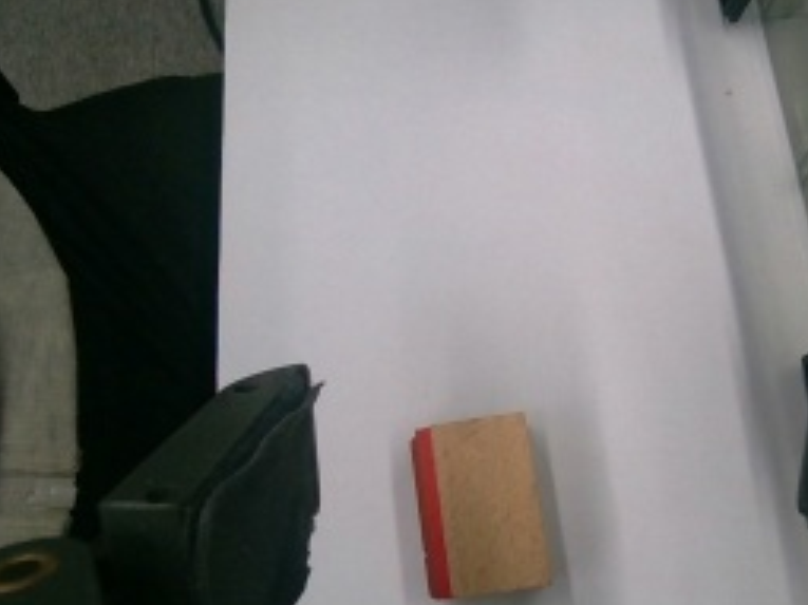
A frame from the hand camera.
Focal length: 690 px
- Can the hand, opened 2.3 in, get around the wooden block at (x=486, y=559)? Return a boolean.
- True
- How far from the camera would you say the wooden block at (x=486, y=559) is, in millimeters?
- 138 mm
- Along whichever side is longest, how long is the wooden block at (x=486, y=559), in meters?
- 0.03 m
